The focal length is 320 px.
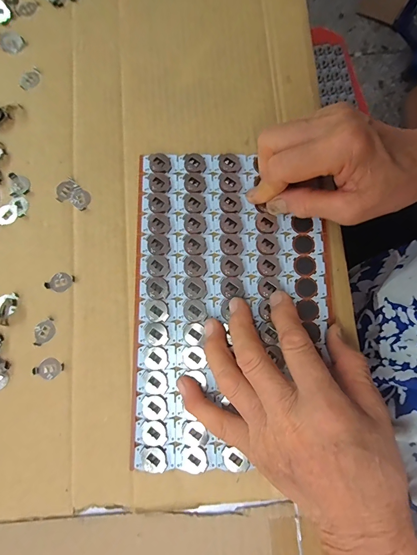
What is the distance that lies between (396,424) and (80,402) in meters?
0.239

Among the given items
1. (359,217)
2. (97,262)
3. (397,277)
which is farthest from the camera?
(397,277)

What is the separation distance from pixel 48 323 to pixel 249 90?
27.0 centimetres

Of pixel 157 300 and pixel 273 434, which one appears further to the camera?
pixel 157 300

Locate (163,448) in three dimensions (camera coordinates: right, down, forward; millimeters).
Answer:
(-33, 127, 237)

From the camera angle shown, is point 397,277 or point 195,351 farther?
point 397,277

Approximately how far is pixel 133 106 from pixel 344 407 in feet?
0.965

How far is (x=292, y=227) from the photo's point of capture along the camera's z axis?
269mm

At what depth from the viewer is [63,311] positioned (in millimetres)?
260

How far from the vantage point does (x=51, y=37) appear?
0.303 meters

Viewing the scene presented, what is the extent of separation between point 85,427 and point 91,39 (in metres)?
0.346

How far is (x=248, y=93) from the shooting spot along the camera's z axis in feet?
0.967

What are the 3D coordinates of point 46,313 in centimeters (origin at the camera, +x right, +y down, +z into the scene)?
(-13.1, 2.9, 26.0)

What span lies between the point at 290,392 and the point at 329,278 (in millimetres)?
106

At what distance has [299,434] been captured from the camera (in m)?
0.192

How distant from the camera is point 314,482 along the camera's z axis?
0.649 ft

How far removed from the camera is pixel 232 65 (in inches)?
11.78

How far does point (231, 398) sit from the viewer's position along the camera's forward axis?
0.699 feet

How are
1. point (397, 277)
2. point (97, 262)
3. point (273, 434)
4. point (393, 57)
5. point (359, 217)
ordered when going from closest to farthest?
point (273, 434), point (359, 217), point (97, 262), point (397, 277), point (393, 57)

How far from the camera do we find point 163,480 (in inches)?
9.24

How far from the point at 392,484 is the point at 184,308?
174 millimetres

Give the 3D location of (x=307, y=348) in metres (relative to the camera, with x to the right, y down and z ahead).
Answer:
(0.063, 0.046, 0.207)

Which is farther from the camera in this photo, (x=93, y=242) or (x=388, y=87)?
(x=388, y=87)
